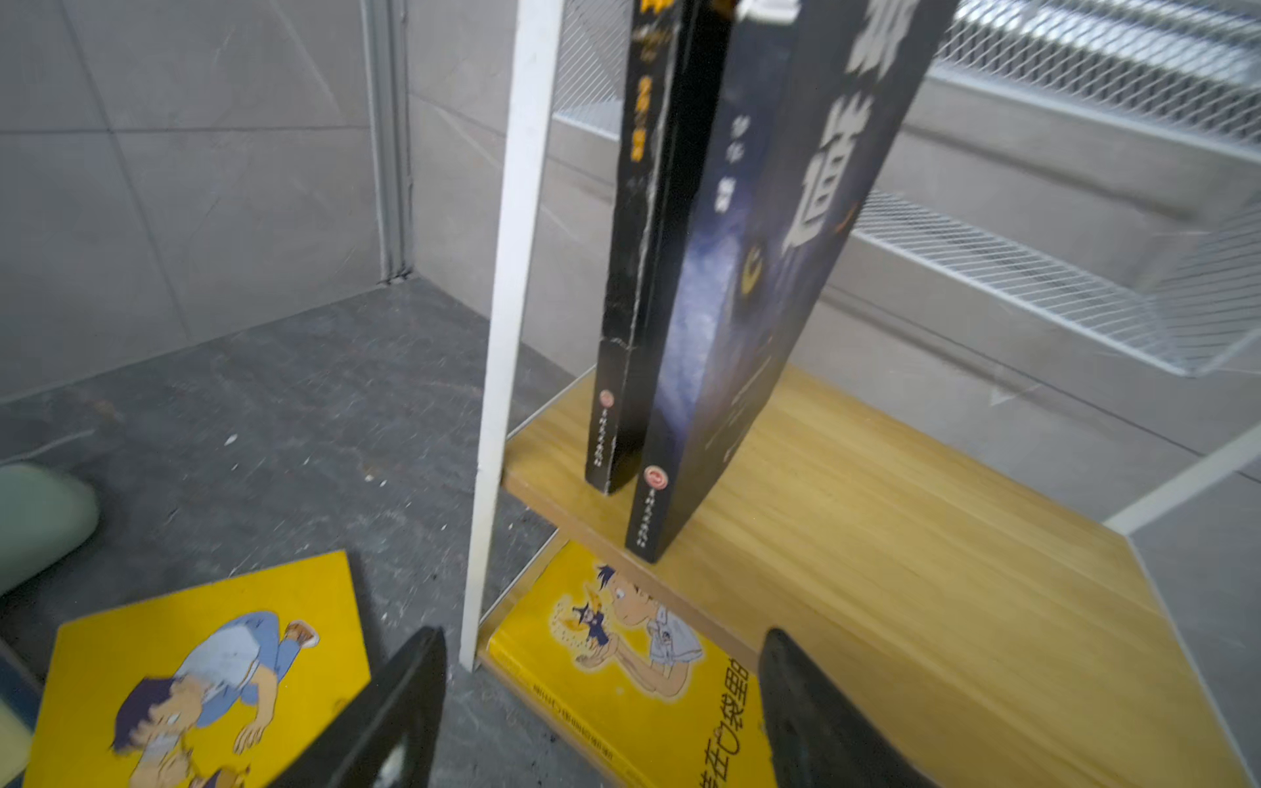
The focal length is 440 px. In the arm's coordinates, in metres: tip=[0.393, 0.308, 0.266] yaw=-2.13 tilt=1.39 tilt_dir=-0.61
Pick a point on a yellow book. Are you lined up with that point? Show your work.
Yellow book: pixel (632, 679)
Going straight down, the gripper lands at: (556, 732)
Offset right in the image ≈ 0.072 m
Offset up in the image ≈ 0.077 m
Image right, in the arm's axes = (cos(yaw), sin(yaw)) = (cos(-2.13), sin(-2.13)) = (-0.531, -0.848)
Image up, in the arm's axes = (-sin(yaw), cos(yaw)) = (0.848, -0.531)
Move = offset right × image right + offset up × image up = 0.072 × (-0.531, -0.848) + 0.077 × (0.848, -0.531) = (0.027, -0.102) m
Goal = tip + move = (0.393, 0.308) + (0.027, -0.102) = (0.420, 0.206) m
Length of the move = √(0.027² + (-0.102)²) = 0.106 m
Lined up (within 0.02 m)? 0.106 ≥ 0.02, so no
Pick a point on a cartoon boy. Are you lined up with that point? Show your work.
Cartoon boy: pixel (234, 668)
Going straight down, the gripper lands at: (556, 732)
Offset right in the image ≈ -0.168 m
Offset up in the image ≈ 0.076 m
Image right, in the arm's axes = (cos(yaw), sin(yaw)) = (cos(-2.13), sin(-2.13)) = (-0.531, -0.848)
Image up, in the arm's axes = (-sin(yaw), cos(yaw)) = (0.848, -0.531)
Move = offset right × image right + offset up × image up = -0.168 × (-0.531, -0.848) + 0.076 × (0.848, -0.531) = (0.154, 0.102) m
Goal = tip + move = (0.393, 0.308) + (0.154, 0.102) = (0.547, 0.410) m
Length of the move = √(0.154² + 0.102²) = 0.185 m
Lined up (within 0.02 m)? 0.185 ≥ 0.02, so no
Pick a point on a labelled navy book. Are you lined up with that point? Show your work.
Labelled navy book: pixel (825, 69)
Going straight down, the gripper lands at: (556, 732)
Offset right in the image ≈ 0.028 m
Offset up in the image ≈ 0.073 m
Image right, in the arm's axes = (cos(yaw), sin(yaw)) = (cos(-2.13), sin(-2.13)) = (-0.531, -0.848)
Image up, in the arm's axes = (-sin(yaw), cos(yaw)) = (0.848, -0.531)
Move = offset right × image right + offset up × image up = 0.028 × (-0.531, -0.848) + 0.073 × (0.848, -0.531) = (0.047, -0.063) m
Goal = tip + move = (0.393, 0.308) + (0.047, -0.063) = (0.440, 0.245) m
Length of the move = √(0.047² + (-0.063)²) = 0.079 m
Lined up (within 0.02 m)? 0.079 ≥ 0.02, so no
